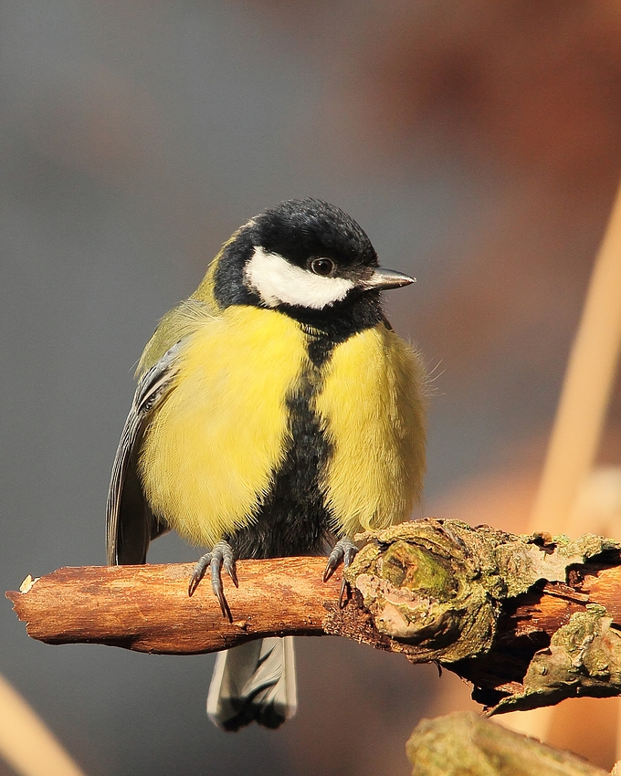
In this image, is the bird narrower than 3 cm? Write 1 for yes and 0 for no. Answer: 0
Guess how far the bird is from the lens. In centimeters, please. Just the number. Answer: 25.6
